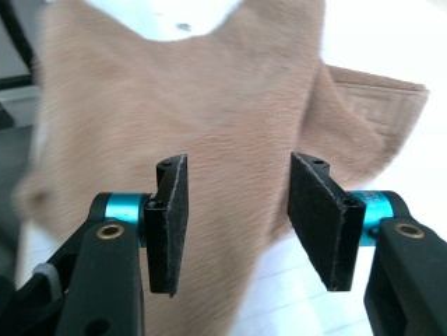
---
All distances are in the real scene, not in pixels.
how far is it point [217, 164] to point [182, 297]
8.4 cm.
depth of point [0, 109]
112.4 cm.
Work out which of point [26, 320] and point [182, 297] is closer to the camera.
Point [26, 320].
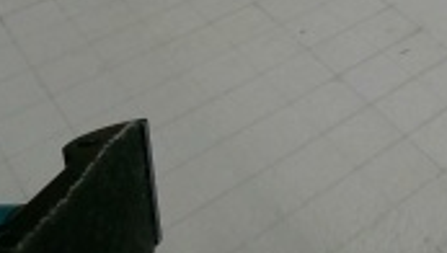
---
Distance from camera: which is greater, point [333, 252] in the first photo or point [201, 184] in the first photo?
Point [201, 184] in the first photo.
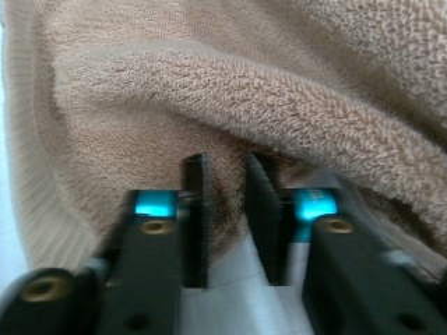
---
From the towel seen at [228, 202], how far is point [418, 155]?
6.3 cm.
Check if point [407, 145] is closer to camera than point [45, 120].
Yes.
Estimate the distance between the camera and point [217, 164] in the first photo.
20.3 cm.
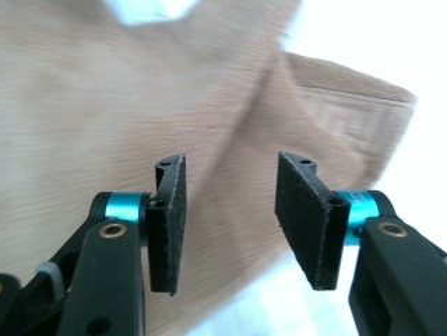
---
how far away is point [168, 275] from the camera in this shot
8.0 cm.
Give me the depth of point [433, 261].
6.5 cm.
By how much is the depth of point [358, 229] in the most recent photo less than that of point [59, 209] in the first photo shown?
11.6 cm.
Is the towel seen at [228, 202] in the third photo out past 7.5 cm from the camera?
Yes.
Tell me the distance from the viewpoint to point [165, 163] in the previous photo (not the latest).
12.6 cm.
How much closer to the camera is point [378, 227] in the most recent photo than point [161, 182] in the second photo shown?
12.3 cm.
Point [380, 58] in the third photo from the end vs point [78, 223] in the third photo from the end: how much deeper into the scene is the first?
14.5 cm.
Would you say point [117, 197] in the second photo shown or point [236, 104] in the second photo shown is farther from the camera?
Point [236, 104] in the second photo shown.
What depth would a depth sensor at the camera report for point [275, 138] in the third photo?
11.0 cm.
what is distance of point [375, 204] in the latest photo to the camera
8.2 cm.
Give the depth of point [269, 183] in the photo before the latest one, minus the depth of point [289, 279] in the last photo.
-8.3 cm.
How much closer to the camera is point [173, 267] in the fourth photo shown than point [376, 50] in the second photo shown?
14.5 cm.
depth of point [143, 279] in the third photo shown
5.7 cm.
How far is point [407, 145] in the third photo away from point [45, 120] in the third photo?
13.8 cm.
